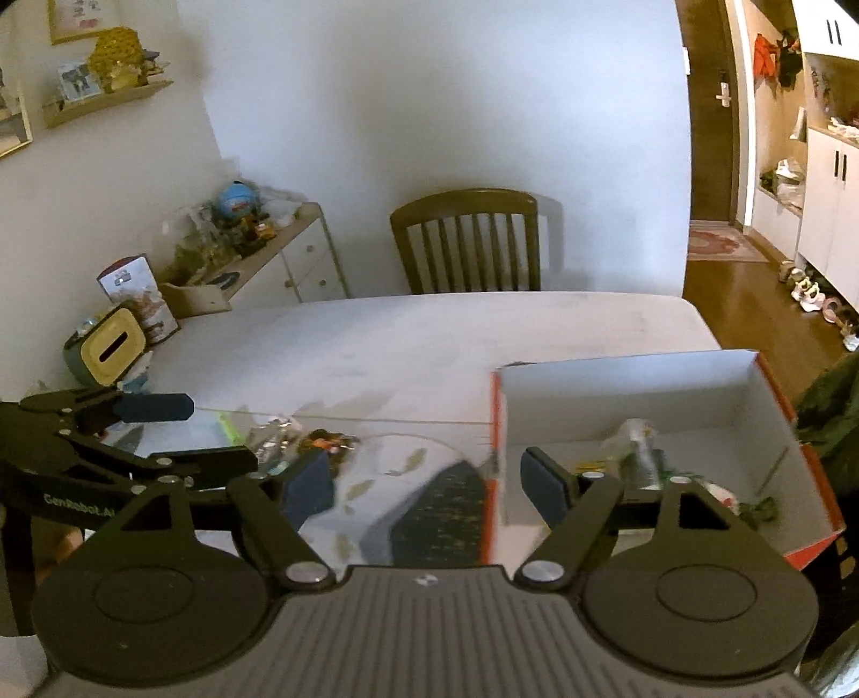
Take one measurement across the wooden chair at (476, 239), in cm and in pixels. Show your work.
Physical size ≈ 44.1 cm
Endpoints: (395, 242), (538, 238)
Size in the image = sqrt((538 - 395)^2 + (242 - 238)^2) = 143 px
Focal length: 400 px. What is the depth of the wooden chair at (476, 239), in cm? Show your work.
Depth = focal length * physical size / size in the image = 400 * 44.1 / 143 = 123.4 cm
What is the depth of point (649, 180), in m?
1.049
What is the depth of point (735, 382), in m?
0.323
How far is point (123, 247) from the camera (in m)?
0.897
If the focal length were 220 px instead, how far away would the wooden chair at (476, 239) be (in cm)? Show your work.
Depth = focal length * physical size / size in the image = 220 * 44.1 / 143 = 67.8 cm
